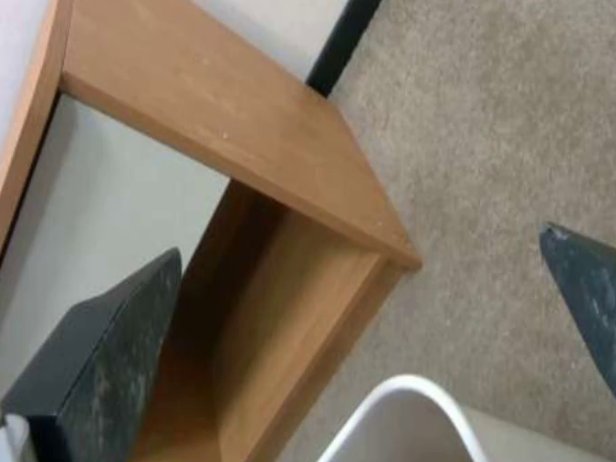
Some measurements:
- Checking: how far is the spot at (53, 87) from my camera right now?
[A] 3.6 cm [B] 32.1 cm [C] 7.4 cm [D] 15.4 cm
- B
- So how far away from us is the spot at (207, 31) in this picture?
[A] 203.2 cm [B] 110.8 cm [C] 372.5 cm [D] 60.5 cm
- D
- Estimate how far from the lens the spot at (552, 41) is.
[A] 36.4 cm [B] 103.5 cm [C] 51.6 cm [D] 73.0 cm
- C
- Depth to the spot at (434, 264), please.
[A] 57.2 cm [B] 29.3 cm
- A
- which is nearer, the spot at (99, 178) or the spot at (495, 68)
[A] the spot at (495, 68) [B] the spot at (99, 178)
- B
